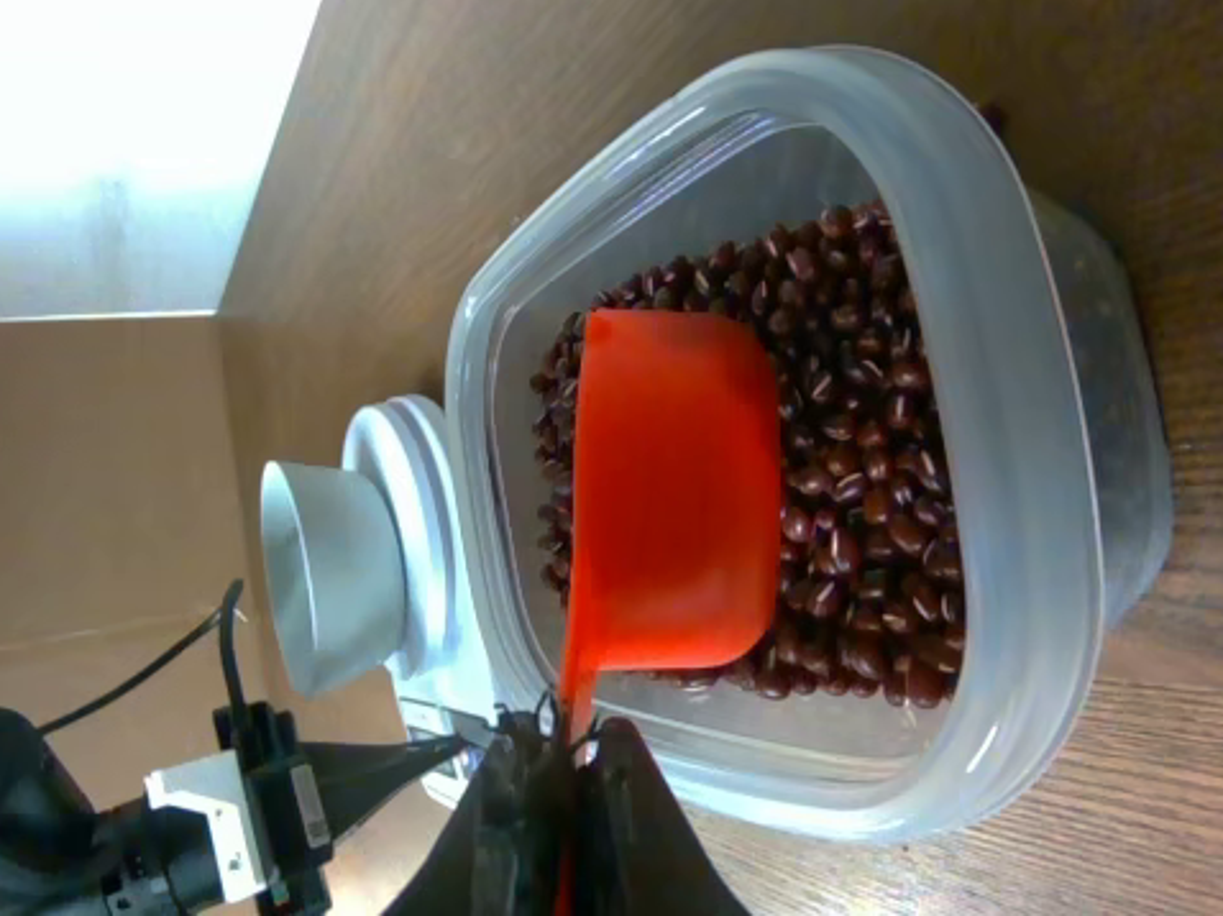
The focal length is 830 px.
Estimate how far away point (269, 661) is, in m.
1.074
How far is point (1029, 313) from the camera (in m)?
0.091
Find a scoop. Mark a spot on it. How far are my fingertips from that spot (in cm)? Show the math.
Where the fingertips would meet: pixel (582, 759), depth ≈ 9.5 cm
Scoop: pixel (674, 579), depth ≈ 11.9 cm
Forward = object depth - fingertip depth = 11.9 - 9.5 = 2.4 cm
Right of the fingertips ≈ 1.3 cm
Down from the fingertips ≈ -1.7 cm
Total distance = √(forward² + right² + down²) = √(2.4² + 1.3² + (-1.7)²) = 3.2 cm
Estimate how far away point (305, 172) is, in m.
0.650
